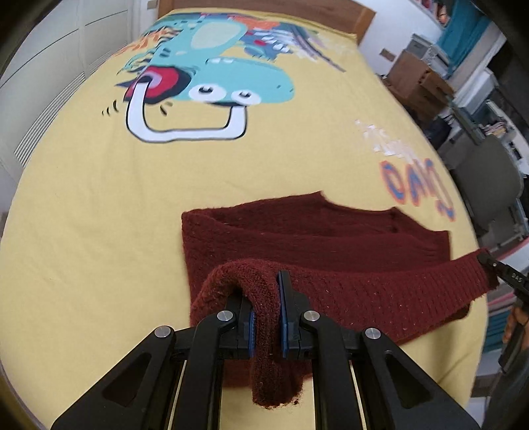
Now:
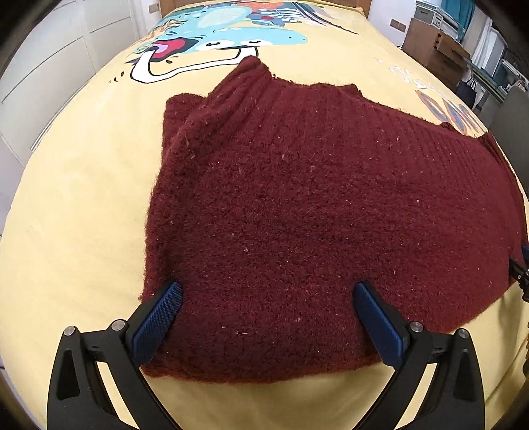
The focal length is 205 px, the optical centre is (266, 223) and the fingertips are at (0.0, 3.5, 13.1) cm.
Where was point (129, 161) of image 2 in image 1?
[148, 248]
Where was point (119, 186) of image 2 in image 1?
[144, 269]
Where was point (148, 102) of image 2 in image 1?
[150, 176]
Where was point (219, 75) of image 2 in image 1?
[213, 157]
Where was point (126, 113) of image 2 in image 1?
[130, 183]
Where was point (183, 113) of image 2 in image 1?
[199, 234]
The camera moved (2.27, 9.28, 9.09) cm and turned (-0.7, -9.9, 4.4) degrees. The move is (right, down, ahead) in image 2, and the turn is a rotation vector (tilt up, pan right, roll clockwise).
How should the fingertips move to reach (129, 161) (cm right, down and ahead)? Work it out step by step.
Same point in image 1: (148, 248)
Lens distortion: too large to triangulate
Estimated depth ≈ 14.9 cm
Right of the camera ≈ -12.4 cm
Down from the camera ≈ -5.6 cm
Offset = (right, down, depth) - fingertips = (-12.4, -5.6, 14.9) - (0.0, 3.5, 13.1) = (-12.4, -9.1, 1.8) cm
Would closing now pinch that exact spot? no
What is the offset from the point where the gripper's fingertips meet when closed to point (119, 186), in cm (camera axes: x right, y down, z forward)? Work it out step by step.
Same point in image 1: (144, 269)
Lens distortion: too large to triangulate
Estimated depth ≈ 13.7 cm
Right of the camera ≈ -12.3 cm
Down from the camera ≈ -3.1 cm
Offset = (right, down, depth) - fingertips = (-12.3, -3.1, 13.7) - (0.0, 3.5, 13.1) = (-12.3, -6.6, 0.6) cm
Would closing now pinch that exact spot? no
